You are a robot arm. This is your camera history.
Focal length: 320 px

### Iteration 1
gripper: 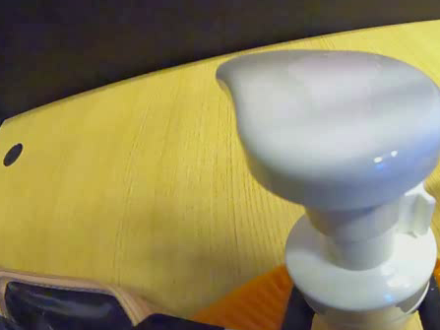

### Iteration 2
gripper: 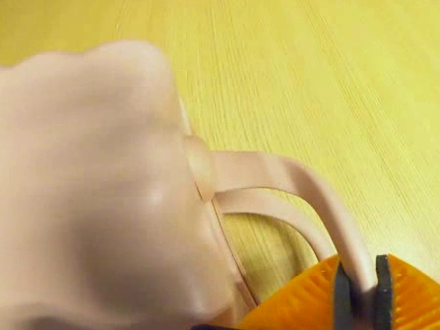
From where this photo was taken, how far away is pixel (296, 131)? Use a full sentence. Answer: The image puts pixel (296, 131) at a depth of 290 millimetres.
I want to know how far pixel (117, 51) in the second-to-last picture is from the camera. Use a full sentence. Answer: From the lens, pixel (117, 51) in the second-to-last picture is about 442 millimetres away.
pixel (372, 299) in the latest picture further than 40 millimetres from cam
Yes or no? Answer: Yes.
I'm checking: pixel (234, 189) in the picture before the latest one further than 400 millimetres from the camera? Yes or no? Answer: No.
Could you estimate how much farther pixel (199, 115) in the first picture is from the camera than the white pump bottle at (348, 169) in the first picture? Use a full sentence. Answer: The offset in depth of pixel (199, 115) in the first picture relative to the white pump bottle at (348, 169) in the first picture is 325 millimetres.
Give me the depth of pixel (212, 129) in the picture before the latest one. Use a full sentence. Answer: Relative to the camera, pixel (212, 129) in the picture before the latest one sits at a depth of 354 millimetres.
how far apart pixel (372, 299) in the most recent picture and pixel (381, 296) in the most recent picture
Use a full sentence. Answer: The distance of pixel (372, 299) in the most recent picture from pixel (381, 296) in the most recent picture is about 9 millimetres.
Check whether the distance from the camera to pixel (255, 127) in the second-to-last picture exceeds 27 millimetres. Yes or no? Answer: Yes.
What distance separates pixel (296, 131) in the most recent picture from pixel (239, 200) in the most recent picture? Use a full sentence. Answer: The distance separating pixel (296, 131) in the most recent picture and pixel (239, 200) in the most recent picture is roughly 120 millimetres.
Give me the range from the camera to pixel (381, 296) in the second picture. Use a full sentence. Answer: Looking through the camera, pixel (381, 296) in the second picture is about 96 millimetres away.
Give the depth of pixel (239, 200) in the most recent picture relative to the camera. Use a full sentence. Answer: The depth at pixel (239, 200) in the most recent picture is 204 millimetres.
